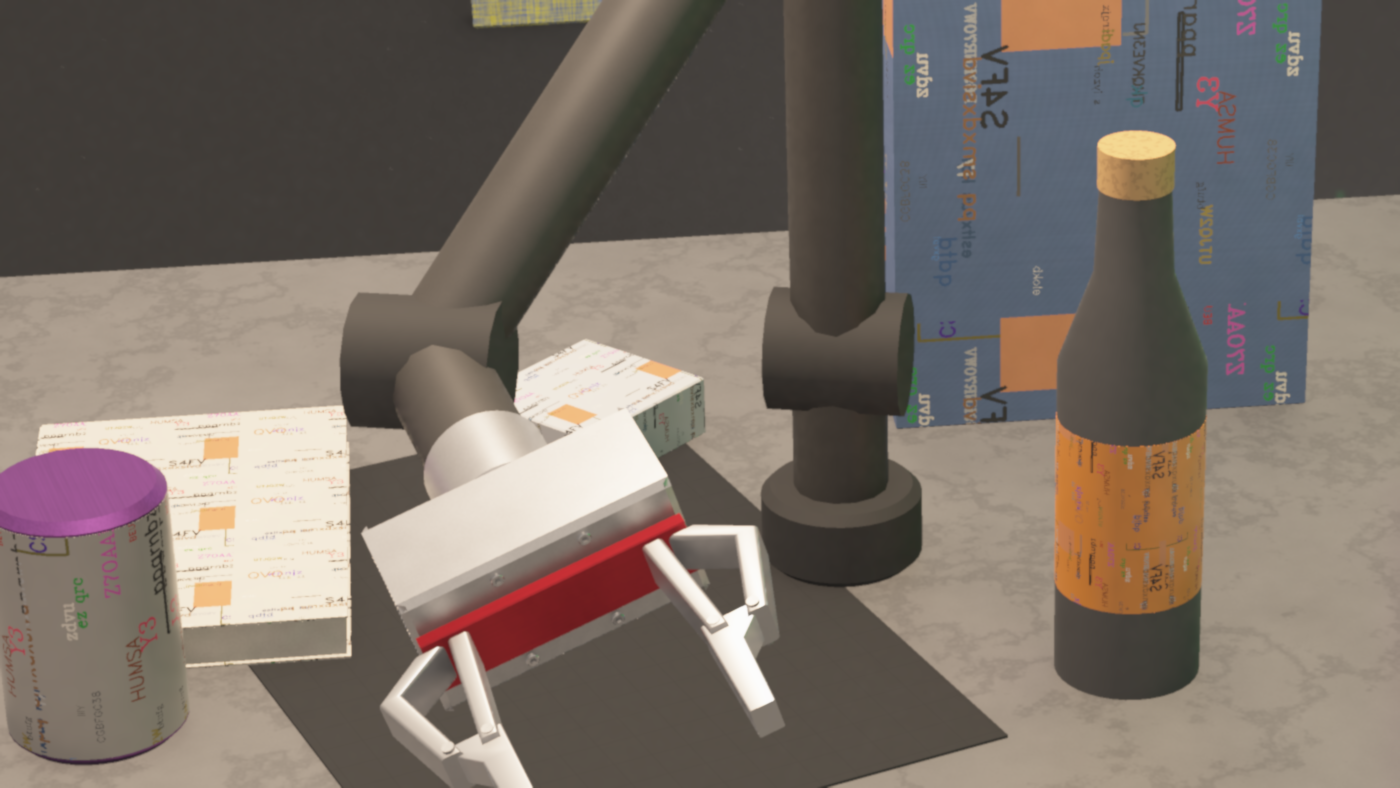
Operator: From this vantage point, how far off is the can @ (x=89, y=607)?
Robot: Approximately 4.9 feet
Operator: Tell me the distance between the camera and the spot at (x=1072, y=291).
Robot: Approximately 5.8 feet
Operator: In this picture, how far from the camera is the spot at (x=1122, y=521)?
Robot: Approximately 5.0 feet
